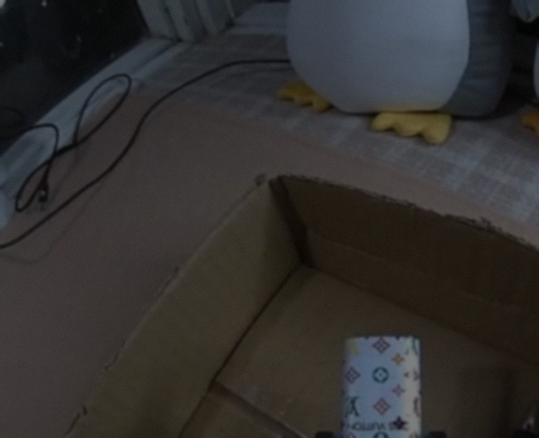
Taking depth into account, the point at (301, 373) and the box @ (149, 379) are 7.0 cm apart.
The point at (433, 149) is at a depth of 28.4 cm.
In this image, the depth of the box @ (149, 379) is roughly 17.7 cm.
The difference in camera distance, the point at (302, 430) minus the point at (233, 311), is -3.5 cm.
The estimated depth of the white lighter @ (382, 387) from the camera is 10.8 cm.
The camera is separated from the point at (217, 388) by 20.4 cm.
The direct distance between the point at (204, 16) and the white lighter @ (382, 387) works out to 57.4 cm.
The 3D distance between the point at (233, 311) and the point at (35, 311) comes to 19.5 cm.
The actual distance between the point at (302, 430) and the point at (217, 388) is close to 5.1 cm.
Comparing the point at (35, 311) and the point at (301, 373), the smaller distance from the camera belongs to the point at (301, 373).
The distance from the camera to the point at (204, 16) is 56.2 cm.
